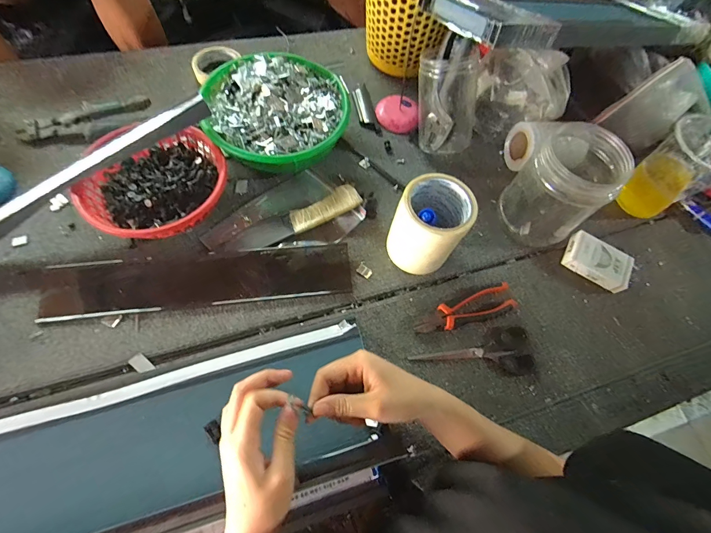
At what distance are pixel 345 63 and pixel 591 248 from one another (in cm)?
61.0

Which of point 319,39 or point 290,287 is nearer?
point 290,287

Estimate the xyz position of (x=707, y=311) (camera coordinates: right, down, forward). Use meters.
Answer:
(0.545, 0.070, 0.523)

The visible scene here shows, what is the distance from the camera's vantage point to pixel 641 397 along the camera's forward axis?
46.7 cm

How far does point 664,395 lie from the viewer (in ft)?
1.554

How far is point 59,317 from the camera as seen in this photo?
440 millimetres

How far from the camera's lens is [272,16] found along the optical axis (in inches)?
55.27

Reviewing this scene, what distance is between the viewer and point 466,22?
1.577ft

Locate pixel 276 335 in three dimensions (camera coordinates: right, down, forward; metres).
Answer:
(-0.108, 0.094, 0.457)

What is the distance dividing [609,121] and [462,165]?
0.348 meters

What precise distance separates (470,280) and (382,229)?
0.155 meters

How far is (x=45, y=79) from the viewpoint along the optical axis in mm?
641

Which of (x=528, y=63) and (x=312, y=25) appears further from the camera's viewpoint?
(x=312, y=25)

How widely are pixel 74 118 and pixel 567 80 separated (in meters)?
0.843

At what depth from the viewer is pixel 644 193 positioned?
1.880ft

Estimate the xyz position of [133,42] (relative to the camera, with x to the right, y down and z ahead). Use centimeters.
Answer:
(-47.6, -48.2, 72.3)

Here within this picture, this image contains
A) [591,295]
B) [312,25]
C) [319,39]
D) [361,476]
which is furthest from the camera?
[312,25]

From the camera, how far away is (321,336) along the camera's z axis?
437 millimetres

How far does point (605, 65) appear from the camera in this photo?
0.679m

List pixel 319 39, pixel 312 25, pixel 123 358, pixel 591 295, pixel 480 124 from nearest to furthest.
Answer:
pixel 123 358 → pixel 591 295 → pixel 480 124 → pixel 319 39 → pixel 312 25

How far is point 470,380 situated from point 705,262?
474mm

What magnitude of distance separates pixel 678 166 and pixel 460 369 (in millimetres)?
506

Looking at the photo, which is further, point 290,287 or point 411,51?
point 411,51
